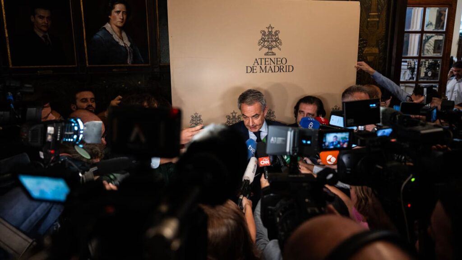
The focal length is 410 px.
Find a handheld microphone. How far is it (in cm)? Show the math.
Position in the image: (247, 180)
Endpoints: (241, 208), (254, 156)
Apparent size = √((254 - 241)² + (208 - 156)²) = 54 px
Physical size ≈ 24.4 cm
Distance from the camera = focal length · physical size / apparent size = 410 · 24.4 / 54 = 185.3 cm
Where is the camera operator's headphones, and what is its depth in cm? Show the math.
Position in the image: (365, 240)
Endpoints: (325, 258), (402, 239)
Apparent size = √((402 - 325)² + (258 - 239)²) = 79 px
Physical size ≈ 14.7 cm
Distance from the camera = focal length · physical size / apparent size = 410 · 14.7 / 79 = 76.3 cm
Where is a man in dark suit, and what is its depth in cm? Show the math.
Position in the image: (255, 131)
Endpoints: (251, 89), (254, 207)
Apparent size = √((254 - 251)² + (207 - 89)²) = 118 px
Physical size ≈ 72.8 cm
Distance from the camera = focal length · physical size / apparent size = 410 · 72.8 / 118 = 252.9 cm
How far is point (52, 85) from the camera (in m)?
2.984
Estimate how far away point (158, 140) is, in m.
0.788
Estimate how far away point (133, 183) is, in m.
0.790
